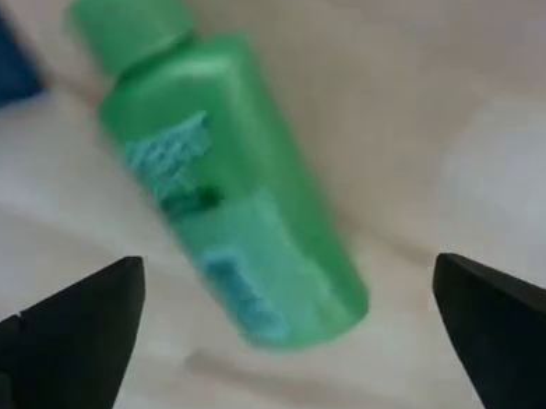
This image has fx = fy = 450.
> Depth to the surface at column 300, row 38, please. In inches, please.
4
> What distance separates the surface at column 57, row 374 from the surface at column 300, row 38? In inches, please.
3
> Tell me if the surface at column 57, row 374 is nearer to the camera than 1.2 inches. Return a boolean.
False
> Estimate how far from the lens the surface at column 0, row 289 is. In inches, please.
6
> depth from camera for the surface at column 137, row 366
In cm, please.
16
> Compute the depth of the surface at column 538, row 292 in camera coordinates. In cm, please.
8
